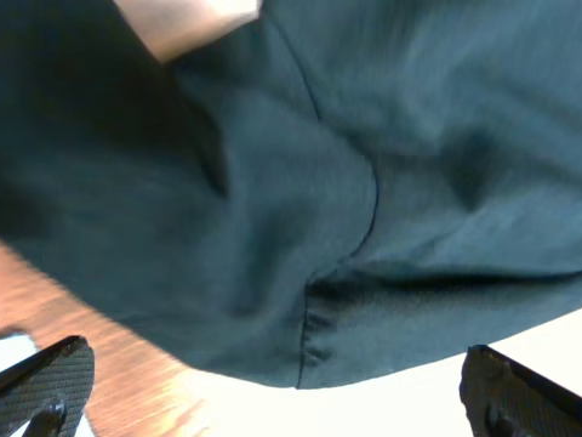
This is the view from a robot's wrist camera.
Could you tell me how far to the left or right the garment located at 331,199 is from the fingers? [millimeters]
22 mm to the right
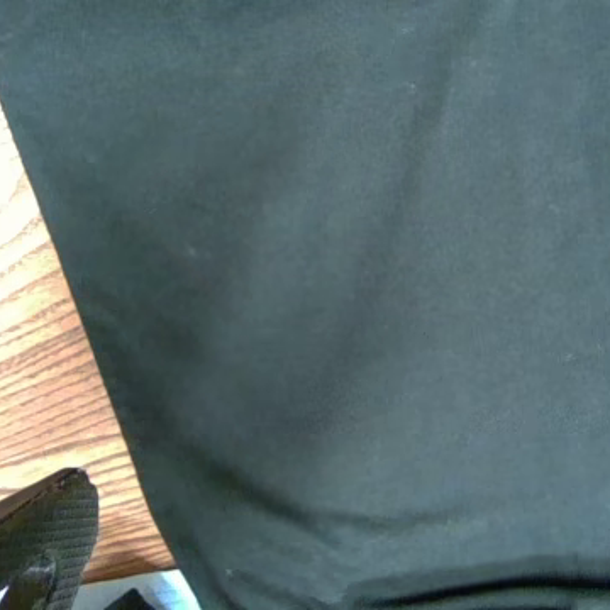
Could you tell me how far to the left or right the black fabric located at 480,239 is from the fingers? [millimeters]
55 mm to the right
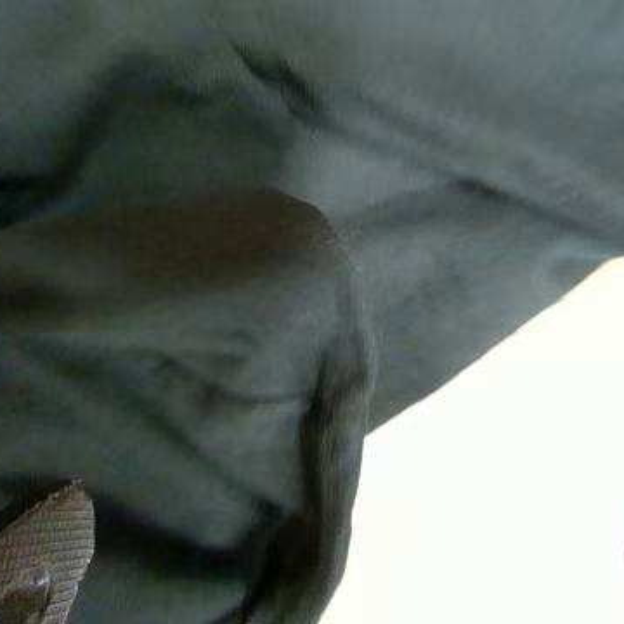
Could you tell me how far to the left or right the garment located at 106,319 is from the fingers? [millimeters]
76 mm to the left
